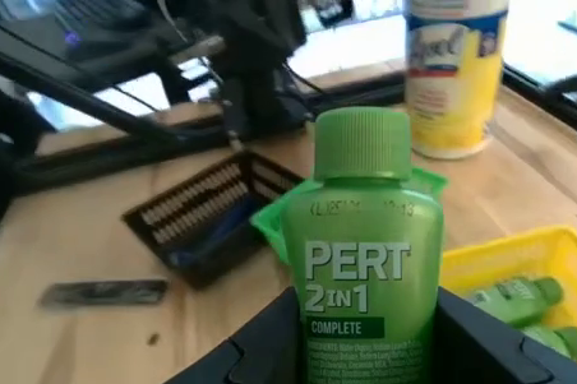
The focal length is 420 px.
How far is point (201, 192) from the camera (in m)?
0.453
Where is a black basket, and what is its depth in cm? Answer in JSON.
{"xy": [188, 223], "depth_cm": 44.5}
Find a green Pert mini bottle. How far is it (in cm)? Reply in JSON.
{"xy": [361, 223], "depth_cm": 8.4}
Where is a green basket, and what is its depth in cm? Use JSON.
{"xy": [262, 218], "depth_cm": 37.2}
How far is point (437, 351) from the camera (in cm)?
9.0
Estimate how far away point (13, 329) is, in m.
0.380
